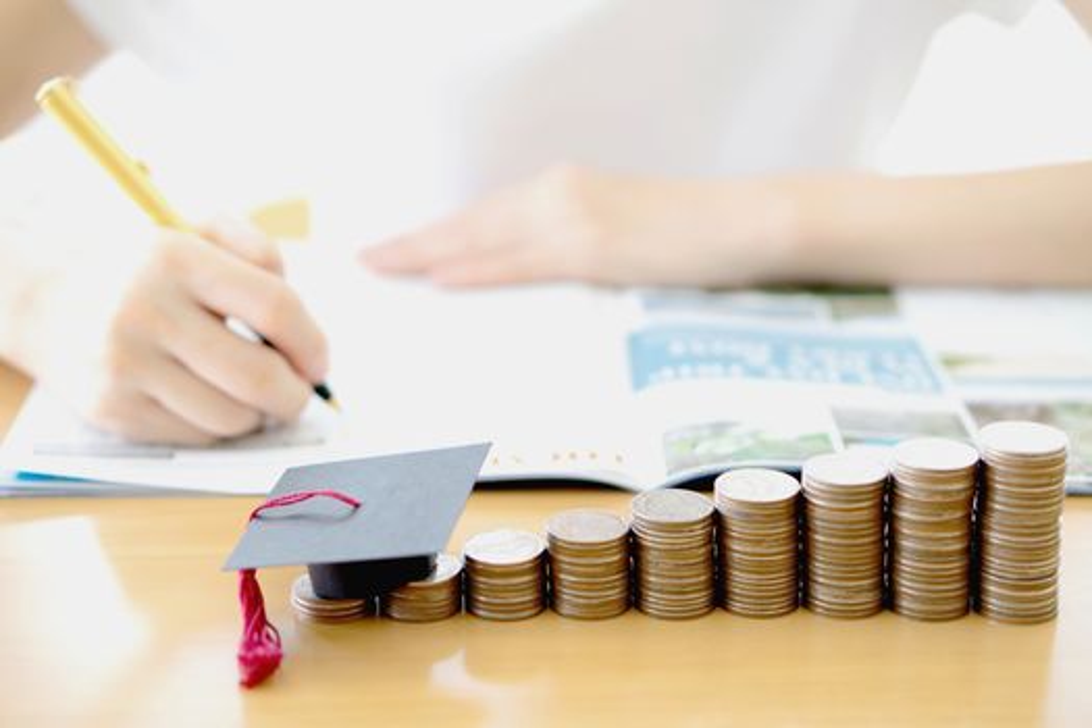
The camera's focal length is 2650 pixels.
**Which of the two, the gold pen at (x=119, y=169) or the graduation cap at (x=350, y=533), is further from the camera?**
The gold pen.

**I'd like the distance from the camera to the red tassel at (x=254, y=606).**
67.7 cm.

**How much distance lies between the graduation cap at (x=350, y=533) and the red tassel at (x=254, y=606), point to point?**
3.1 cm.

